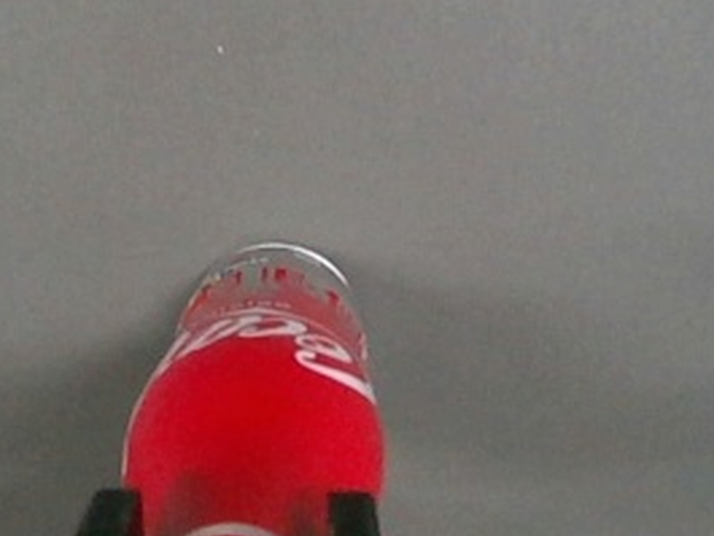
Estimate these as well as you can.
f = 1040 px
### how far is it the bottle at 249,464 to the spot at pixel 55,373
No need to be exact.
17 cm

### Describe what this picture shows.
A red and silver Coca-Cola can is seen up close against a plain grey surface, with two dark gripper fingertips at the bottom edge.

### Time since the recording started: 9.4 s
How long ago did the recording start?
9.4 s

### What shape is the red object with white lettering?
It is a cylinder.

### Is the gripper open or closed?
Open, fingers apart

